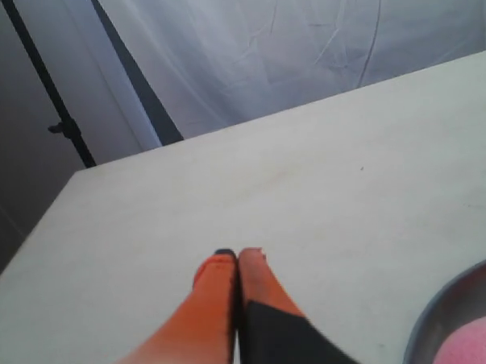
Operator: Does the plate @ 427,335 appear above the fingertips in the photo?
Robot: No.
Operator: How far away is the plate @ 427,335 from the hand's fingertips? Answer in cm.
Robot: From the fingertips, the distance to the plate @ 427,335 comes to 20.2 cm.
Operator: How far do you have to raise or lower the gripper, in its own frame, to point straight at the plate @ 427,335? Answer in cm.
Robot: The TCP, moving up or down in the tool frame to center on the plate @ 427,335, needs to go 12.0 cm down.
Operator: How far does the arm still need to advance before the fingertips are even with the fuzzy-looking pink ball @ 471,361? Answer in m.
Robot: The remaining forward travel before the fingers are even with the fuzzy-looking pink ball @ 471,361 is 0.066 m.
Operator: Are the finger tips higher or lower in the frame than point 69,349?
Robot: In the frame, the finger tips appear higher than point 69,349.
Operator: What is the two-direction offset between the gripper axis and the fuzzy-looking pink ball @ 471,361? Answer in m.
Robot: To line the gripper up with the fuzzy-looking pink ball @ 471,361 in its own frame, it should move 0.127 m right and 0.100 m down.
